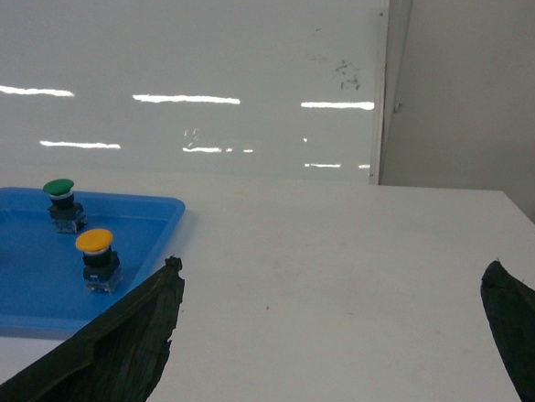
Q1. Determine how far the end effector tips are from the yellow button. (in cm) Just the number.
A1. 39.3

